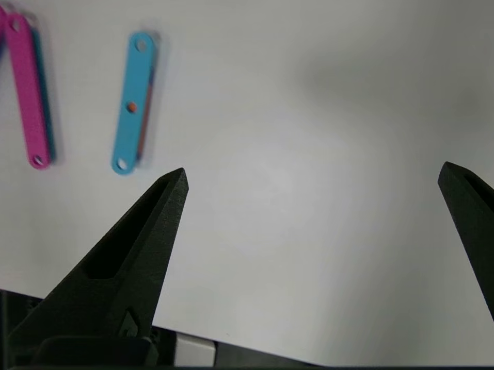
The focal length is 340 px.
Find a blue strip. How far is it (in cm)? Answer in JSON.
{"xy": [139, 57], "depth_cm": 26.5}
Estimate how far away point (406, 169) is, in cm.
27.4
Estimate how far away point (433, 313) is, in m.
0.305
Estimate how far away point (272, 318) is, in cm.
32.9
